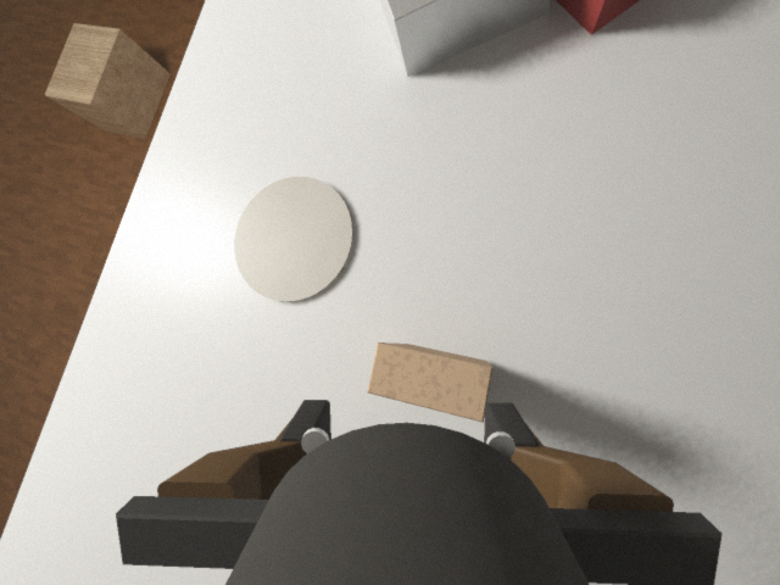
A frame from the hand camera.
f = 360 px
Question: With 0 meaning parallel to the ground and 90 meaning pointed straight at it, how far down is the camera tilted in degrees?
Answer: 75

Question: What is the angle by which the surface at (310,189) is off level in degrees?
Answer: 0

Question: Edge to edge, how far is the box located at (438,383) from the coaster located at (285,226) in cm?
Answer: 7.6

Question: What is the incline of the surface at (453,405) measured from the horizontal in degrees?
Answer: 0

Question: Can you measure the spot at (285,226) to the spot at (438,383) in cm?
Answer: 19.3

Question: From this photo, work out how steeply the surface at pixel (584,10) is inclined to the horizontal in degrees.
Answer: 90

